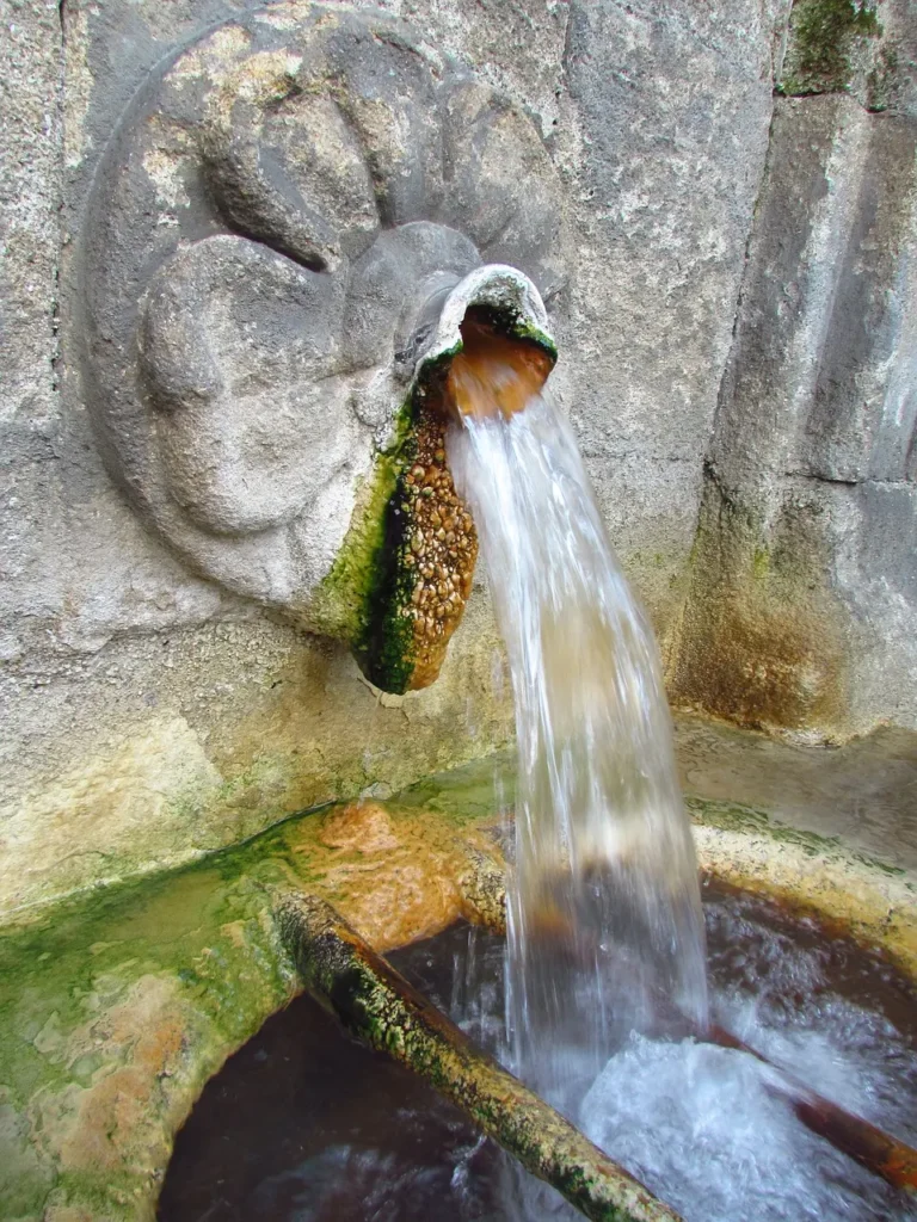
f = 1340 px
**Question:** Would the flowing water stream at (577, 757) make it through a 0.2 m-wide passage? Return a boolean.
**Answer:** True

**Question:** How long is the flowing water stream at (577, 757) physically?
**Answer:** 0.70 m

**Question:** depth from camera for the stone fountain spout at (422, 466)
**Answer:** 1.19 m

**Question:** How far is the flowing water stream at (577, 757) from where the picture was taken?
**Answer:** 1.30 m

